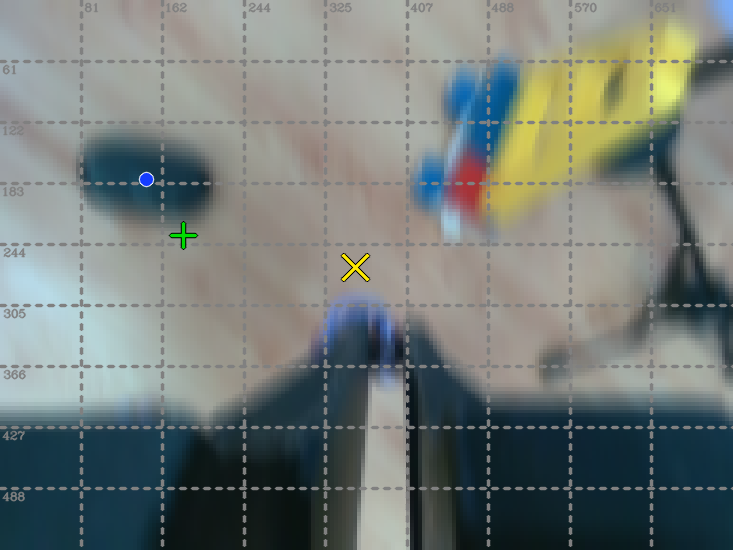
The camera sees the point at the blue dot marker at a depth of 10.6 inches.
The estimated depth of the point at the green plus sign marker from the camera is 11.7 inches.
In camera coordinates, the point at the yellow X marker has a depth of 12.7 inches.
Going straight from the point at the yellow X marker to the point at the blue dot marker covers 5.1 inches.
